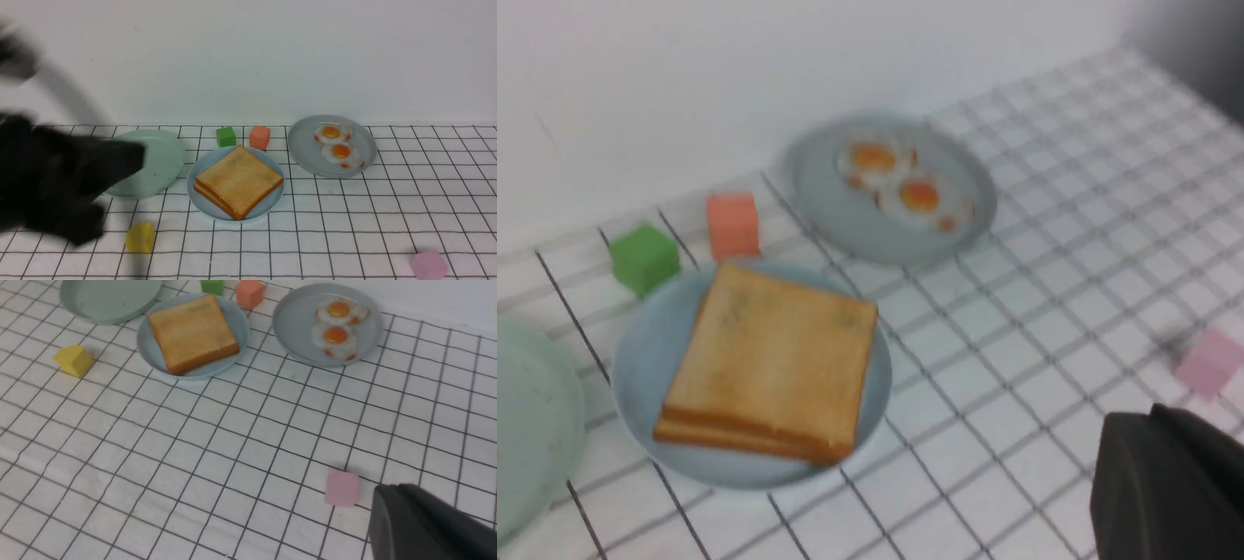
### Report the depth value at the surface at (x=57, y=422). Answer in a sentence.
The distance from the camera to the surface at (x=57, y=422) is 0.536m.

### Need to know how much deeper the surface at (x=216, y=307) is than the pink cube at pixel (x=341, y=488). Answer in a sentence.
Along the optical axis, the surface at (x=216, y=307) is offset behind the pink cube at pixel (x=341, y=488) by 0.140m.

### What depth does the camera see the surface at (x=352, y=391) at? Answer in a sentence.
The surface at (x=352, y=391) sits 0.549m from the camera.

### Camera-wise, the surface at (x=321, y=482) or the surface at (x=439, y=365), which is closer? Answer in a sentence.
Between the surface at (x=321, y=482) and the surface at (x=439, y=365), the one closer to the camera is the surface at (x=321, y=482).

